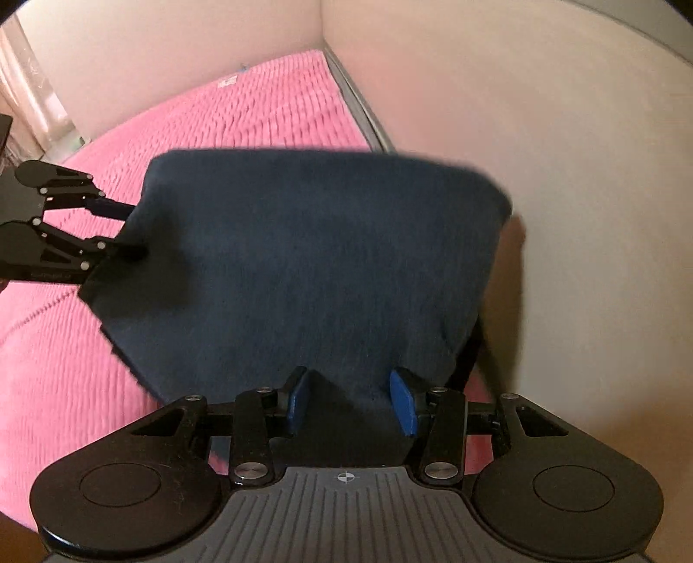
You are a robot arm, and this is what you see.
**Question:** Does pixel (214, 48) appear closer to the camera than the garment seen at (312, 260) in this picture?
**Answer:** no

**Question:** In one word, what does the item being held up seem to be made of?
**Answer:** Fabric

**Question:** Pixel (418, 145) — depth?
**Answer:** 37 cm

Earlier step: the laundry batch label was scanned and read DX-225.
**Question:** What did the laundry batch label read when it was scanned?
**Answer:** The laundry batch label read DX-225.

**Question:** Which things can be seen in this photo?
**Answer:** A dark cloth item, a ribbed pink cover, a pale wall, part of a curtain and black gripper parts are in view.

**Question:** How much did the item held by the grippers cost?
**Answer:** Can't tell from the photo.

